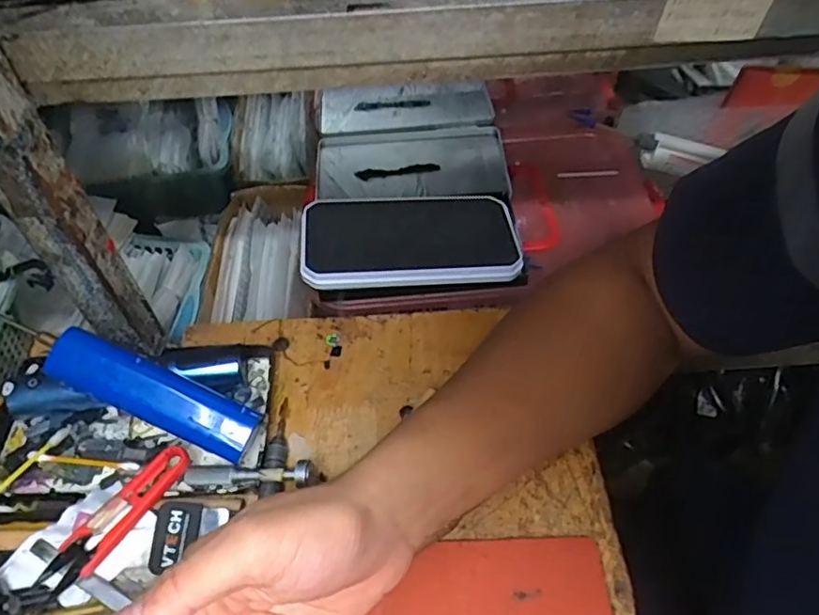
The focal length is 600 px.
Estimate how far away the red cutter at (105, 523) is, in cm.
35.2
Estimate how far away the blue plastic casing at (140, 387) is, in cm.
37.4
